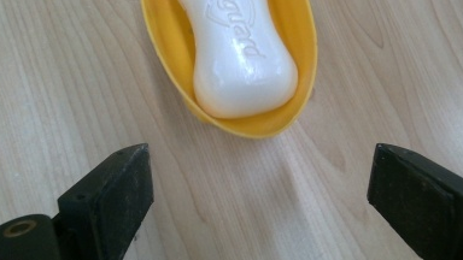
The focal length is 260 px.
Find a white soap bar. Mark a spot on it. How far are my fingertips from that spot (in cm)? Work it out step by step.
Where the fingertips would meet: pixel (260, 158), depth ≈ 11.2 cm
White soap bar: pixel (246, 74), depth ≈ 11.5 cm
Ahead = object depth − fingertip depth = 11.5 − 11.2 = 0.3 cm
Right of the fingertips ≈ -0.6 cm
Down from the fingertips ≈ -3.7 cm
Total distance = √(ahead² + right² + down²) = √(0.3² + (-0.6)² + (-3.7)²) = 3.8 cm
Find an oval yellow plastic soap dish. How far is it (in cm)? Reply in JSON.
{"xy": [169, 29], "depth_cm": 13.4}
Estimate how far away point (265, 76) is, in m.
0.116
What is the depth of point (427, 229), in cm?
7.1
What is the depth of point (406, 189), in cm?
7.7
